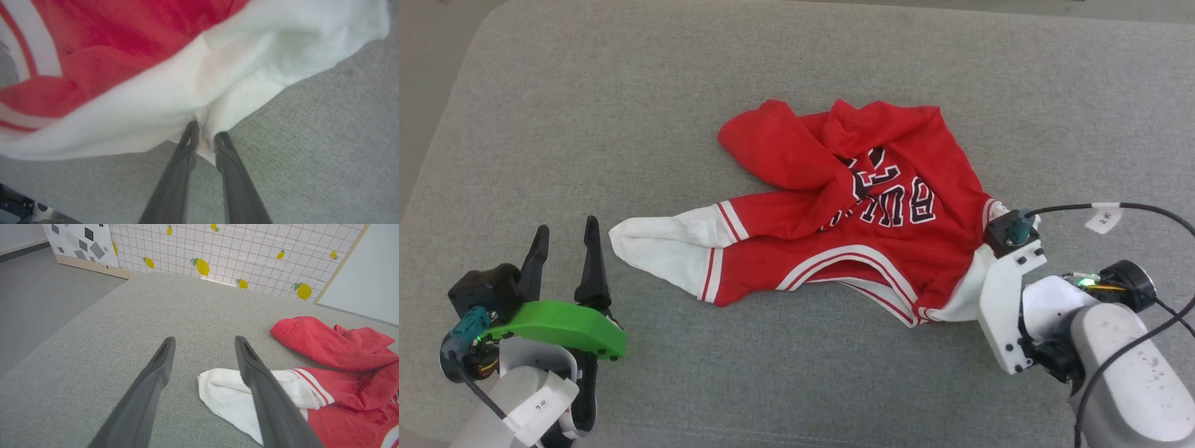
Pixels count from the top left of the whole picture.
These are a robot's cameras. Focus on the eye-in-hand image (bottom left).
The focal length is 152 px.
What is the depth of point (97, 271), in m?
1.062
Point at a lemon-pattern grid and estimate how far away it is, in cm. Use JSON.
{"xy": [249, 248], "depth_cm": 75.8}
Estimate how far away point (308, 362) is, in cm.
22.4
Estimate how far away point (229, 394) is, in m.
0.166
